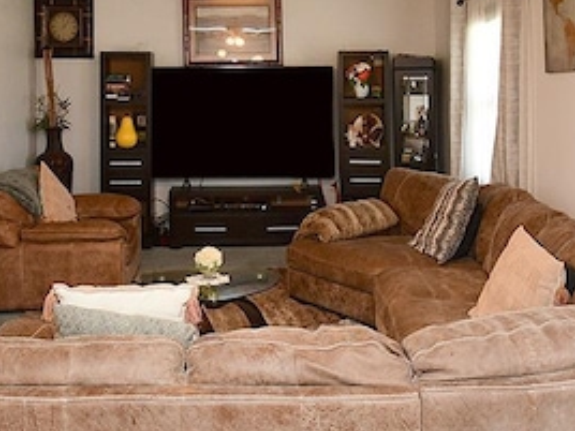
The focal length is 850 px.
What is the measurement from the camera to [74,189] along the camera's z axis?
8049 mm

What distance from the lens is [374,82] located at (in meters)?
7.90

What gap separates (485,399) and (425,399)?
0.51 feet

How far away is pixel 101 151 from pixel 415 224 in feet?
10.7

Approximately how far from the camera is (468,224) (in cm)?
515

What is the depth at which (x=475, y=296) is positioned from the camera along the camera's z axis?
14.1ft

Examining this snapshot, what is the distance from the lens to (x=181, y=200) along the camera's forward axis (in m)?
7.83

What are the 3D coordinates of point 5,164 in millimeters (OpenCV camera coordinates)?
(-2334, -428, 6932)

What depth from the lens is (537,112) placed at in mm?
5458

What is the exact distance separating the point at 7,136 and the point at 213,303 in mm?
3439

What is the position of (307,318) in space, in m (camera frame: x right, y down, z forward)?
(0.12, 0.64, 5.43)

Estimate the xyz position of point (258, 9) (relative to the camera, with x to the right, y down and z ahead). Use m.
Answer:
(-0.28, -1.96, 8.01)

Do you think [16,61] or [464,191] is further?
[16,61]

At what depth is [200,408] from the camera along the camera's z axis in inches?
87.7

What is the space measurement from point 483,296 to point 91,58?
17.5ft

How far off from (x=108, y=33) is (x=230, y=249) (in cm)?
234

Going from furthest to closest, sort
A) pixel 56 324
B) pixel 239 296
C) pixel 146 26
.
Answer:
pixel 146 26 > pixel 239 296 > pixel 56 324

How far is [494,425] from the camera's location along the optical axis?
7.45 feet

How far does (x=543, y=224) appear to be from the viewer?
4290mm

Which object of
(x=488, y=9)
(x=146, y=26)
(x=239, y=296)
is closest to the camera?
(x=239, y=296)

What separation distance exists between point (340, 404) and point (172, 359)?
0.46 m

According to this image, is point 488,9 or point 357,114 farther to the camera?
point 357,114

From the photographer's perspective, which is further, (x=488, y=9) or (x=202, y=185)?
(x=202, y=185)
